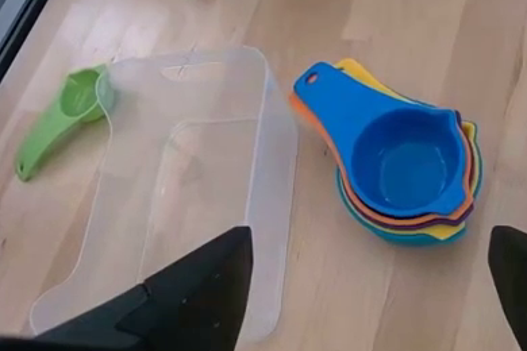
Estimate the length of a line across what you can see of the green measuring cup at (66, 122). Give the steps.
Actual size ≈ 12.8 cm
Edge pixels: (26, 180), (103, 71)
Size in the image = √((103 − 26)² + (180 − 71)²) = 133 px
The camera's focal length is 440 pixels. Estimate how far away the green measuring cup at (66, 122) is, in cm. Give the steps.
Distance from the camera = focal length × actual size / size in the image = 440 × 12.8 / 133 = 42.3 cm
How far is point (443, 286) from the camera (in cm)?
28.0
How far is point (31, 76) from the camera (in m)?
0.471
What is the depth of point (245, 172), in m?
0.353
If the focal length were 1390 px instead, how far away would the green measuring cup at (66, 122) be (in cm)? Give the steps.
Distance from the camera = focal length × actual size / size in the image = 1390 × 12.8 / 133 = 133.8 cm
